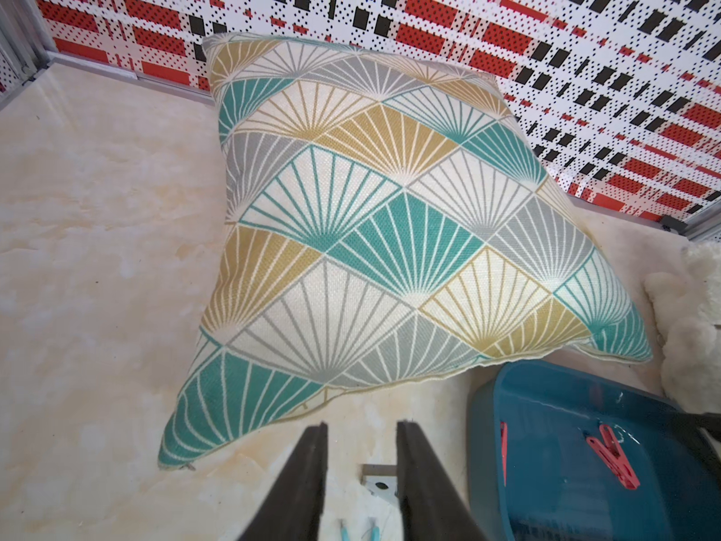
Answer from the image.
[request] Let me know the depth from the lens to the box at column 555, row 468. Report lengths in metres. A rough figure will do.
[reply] 0.32 metres.
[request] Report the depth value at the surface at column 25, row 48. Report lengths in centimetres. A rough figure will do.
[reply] 40 centimetres.
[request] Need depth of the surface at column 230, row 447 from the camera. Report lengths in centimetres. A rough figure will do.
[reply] 26 centimetres.
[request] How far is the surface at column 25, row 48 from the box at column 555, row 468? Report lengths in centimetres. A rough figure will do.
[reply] 81 centimetres.
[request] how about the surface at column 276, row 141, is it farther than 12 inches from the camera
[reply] No.
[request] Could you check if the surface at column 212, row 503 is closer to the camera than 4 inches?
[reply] No.
